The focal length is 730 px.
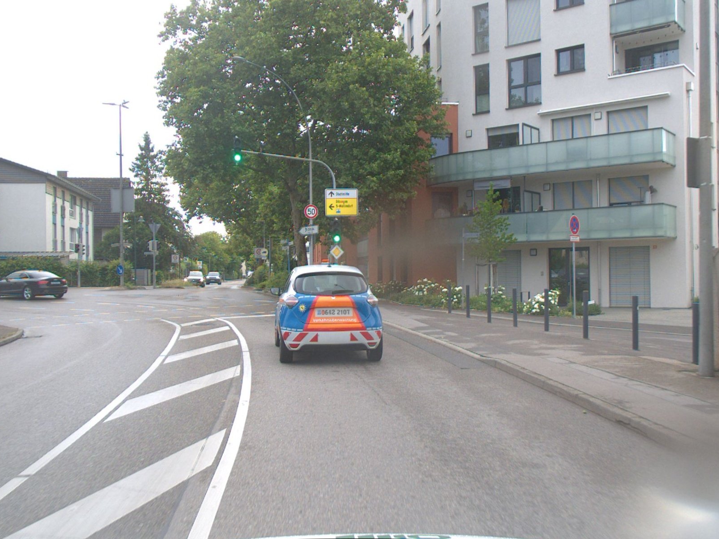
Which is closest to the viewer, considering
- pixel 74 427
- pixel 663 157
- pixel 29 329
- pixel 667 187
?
pixel 74 427

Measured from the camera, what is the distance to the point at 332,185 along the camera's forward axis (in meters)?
32.2

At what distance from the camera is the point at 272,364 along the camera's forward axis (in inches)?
462

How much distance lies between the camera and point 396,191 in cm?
3233

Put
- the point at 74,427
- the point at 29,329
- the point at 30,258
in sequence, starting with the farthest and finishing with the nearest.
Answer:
the point at 30,258 > the point at 29,329 > the point at 74,427

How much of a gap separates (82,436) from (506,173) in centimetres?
2832

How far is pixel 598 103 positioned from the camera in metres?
32.3

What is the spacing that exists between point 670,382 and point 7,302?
3250 centimetres

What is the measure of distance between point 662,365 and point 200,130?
2437cm

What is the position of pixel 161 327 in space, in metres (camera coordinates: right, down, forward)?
(-5.56, 1.56, 20.39)

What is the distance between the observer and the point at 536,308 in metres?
24.2

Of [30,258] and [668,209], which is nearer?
[668,209]

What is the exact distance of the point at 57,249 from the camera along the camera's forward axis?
5972cm

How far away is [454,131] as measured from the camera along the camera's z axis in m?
36.8

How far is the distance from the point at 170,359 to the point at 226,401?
4648mm

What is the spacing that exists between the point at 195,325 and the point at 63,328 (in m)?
4.22

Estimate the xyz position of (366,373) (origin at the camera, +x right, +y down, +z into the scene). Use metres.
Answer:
(0.10, 1.47, 10.78)

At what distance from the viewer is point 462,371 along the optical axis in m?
10.8

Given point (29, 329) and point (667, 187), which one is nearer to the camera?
point (29, 329)

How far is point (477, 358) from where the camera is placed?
12.2 m

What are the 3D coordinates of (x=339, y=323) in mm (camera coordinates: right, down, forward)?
(-300, 792, 11126)

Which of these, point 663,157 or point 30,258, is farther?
point 30,258

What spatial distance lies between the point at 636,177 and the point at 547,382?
24.5m
